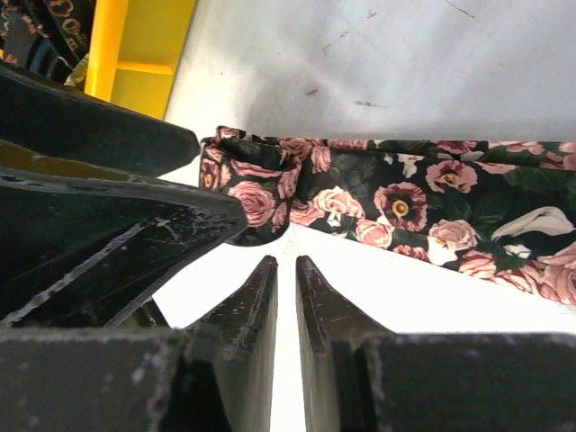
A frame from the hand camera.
Pixel x=257, y=390 is at a depth of 8.2cm.
The segment joining pixel x=30, y=322 and pixel x=338, y=65 has a length of 15.8cm.
Pixel x=454, y=328 sits 16.8cm from the camera.
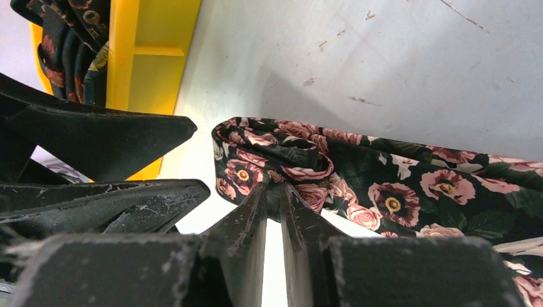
Pixel x=101, y=32 is at a depth of 17.5cm.
The segment joining pixel x=152, y=244 and pixel x=183, y=170 has a length of 25.6cm.
Pixel x=228, y=98 sits 20.3cm from the camera.
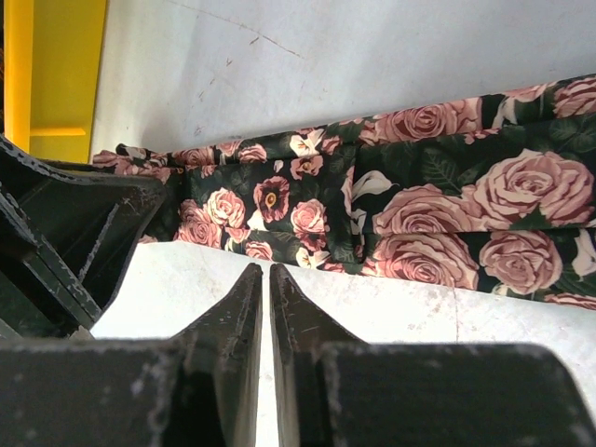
Pixel x=584, y=384 is at a depth of 13.9cm.
The segment joining pixel x=2, y=325 and pixel x=365, y=246 has a length of 13.5cm.
Pixel x=468, y=298 sits 15.6cm from the camera.
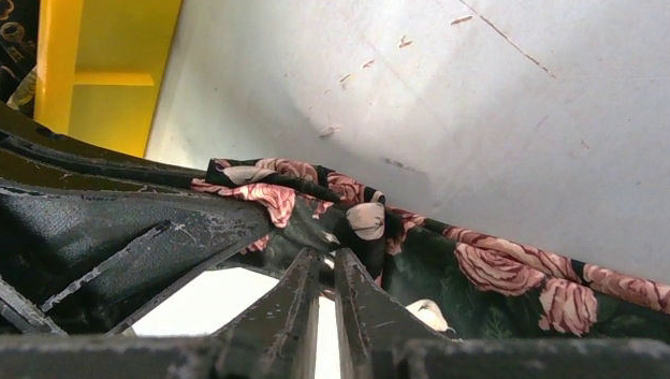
Pixel x=259, y=336 is at a depth of 8.0cm.
The segment joining pixel x=518, y=149 and pixel x=511, y=218 has a length of 1.9cm.
Pixel x=518, y=149 sits 12.5cm from the camera.
